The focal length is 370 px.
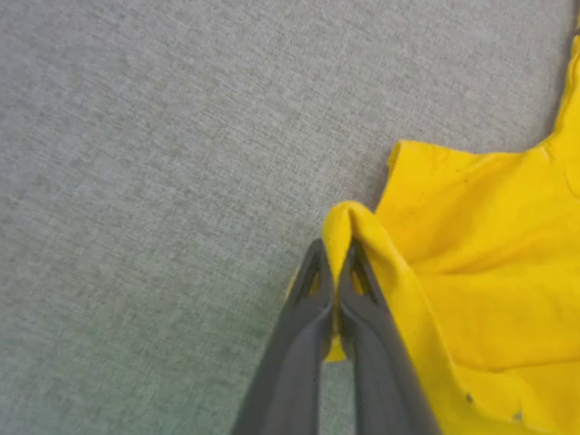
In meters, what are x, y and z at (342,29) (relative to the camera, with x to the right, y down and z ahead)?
(0.020, -0.073, 0.142)

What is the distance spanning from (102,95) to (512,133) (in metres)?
0.15

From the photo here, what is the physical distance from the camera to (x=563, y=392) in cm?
13.4

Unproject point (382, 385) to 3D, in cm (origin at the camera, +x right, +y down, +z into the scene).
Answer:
(1.6, 2.9, 6.2)

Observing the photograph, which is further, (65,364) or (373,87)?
(373,87)

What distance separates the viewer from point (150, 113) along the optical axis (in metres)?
0.12

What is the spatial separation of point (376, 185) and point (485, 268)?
5.3cm

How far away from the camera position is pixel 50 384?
0.11m

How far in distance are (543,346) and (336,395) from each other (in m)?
0.09

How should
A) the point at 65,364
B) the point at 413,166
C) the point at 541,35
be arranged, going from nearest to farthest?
the point at 65,364
the point at 413,166
the point at 541,35

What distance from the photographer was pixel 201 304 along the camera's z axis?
0.12 meters

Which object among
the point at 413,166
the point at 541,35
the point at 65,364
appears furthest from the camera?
the point at 541,35

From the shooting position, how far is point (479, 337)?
5.15 inches

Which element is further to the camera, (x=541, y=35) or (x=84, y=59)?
(x=541, y=35)

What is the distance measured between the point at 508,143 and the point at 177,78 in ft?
0.43

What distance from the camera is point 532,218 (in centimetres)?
14.3

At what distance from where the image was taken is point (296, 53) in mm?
136

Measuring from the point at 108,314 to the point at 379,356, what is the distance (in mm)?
82

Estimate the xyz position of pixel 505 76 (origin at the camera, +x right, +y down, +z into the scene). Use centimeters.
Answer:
(9.5, -6.2, 15.4)

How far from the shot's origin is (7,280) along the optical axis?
0.11 m

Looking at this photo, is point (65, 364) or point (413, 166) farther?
point (413, 166)

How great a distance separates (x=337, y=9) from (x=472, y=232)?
0.10 meters

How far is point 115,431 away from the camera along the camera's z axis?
109mm
